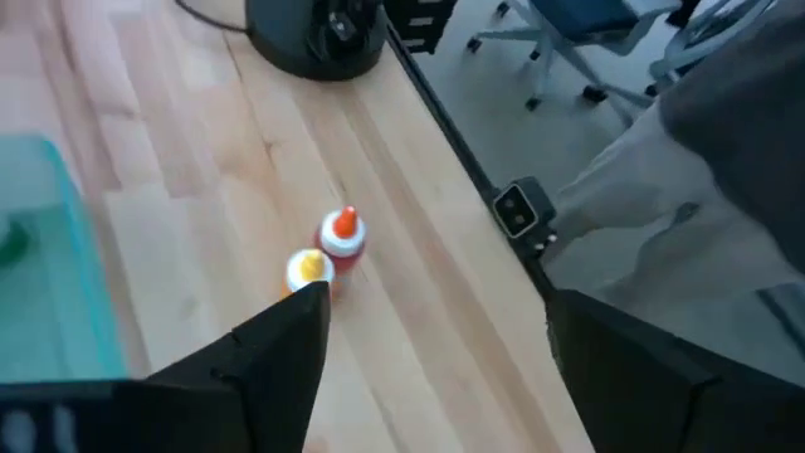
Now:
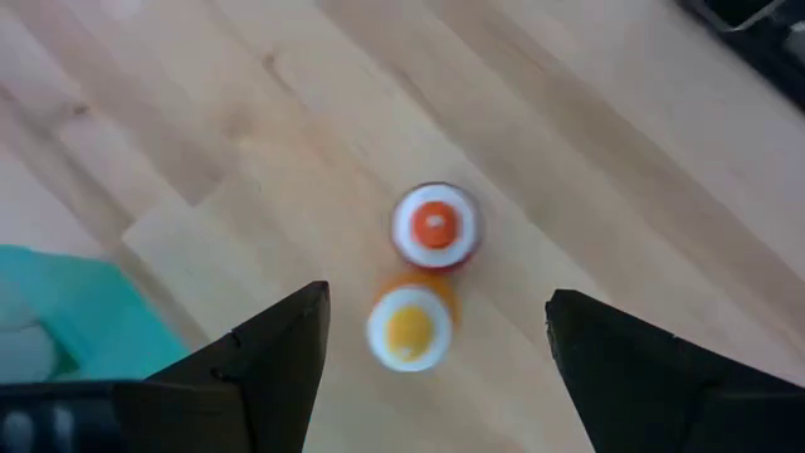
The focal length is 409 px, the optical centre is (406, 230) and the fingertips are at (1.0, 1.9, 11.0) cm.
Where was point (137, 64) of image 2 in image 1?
[186, 110]
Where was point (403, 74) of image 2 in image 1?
[343, 188]
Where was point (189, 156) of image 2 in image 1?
[188, 170]
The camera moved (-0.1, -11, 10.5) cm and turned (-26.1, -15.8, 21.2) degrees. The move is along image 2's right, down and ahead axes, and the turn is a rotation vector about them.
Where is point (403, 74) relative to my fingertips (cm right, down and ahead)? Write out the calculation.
Same point in image 1: (343, 188)
Lens distortion: small
With the camera's turn undone = (343, 188) rotated by (26.1, 15.8, -21.2) degrees = (404, -10)
Shift in y = -10 − 74 = -84 px
Pixels from centre = -10 − 230 = -240 px
Depth = (focal length × move down − pixels from centre × move ahead) ÷ shift = (409 × (-11) − (-240) × 10.5) ÷ (-84) = (-4499 − (-2520)) ÷ (-84) = -1979 ÷ (-84) = 23.6 cm
Right of the camera = (x − centre x) × depth ÷ focal length = (403 − 406) × 23.6 ÷ 409 = -0.2 cm
Down from the camera = (y − centre y) × depth ÷ focal length = (74 − 230) × 23.6 ÷ 409 = -9.0 cm
Offset = (right, down, depth) − fingertips = (-0.2, -9.0, 23.6) − (1.0, 1.9, 11.0) = (-1.2, -10.9, 12.6) cm
Between the fingers? no
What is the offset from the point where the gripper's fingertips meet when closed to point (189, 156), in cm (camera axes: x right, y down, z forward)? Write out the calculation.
Same point in image 1: (188, 170)
Lens distortion: small
With the camera's turn undone = (188, 170) rotated by (26.1, 15.8, -21.2) degrees = (256, 46)
Shift in y = 46 − 156 = -110 px
Pixels from centre = 46 − 230 = -184 px
Depth = (focal length × move down − pixels from centre × move ahead) ÷ shift = (409 × (-11) − (-184) × 10.5) ÷ (-110) = (-4499 − (-1932)) ÷ (-110) = -2567 ÷ (-110) = 23.3 cm
Right of the camera = (x − centre x) × depth ÷ focal length = (189 − 406) × 23.3 ÷ 409 = -12.4 cm
Down from the camera = (y − centre y) × depth ÷ focal length = (156 − 230) × 23.3 ÷ 409 = -4.2 cm
Offset = (right, down, depth) − fingertips = (-12.4, -4.2, 23.3) − (1.0, 1.9, 11.0) = (-13.4, -6.1, 12.3) cm
Between the fingers? no
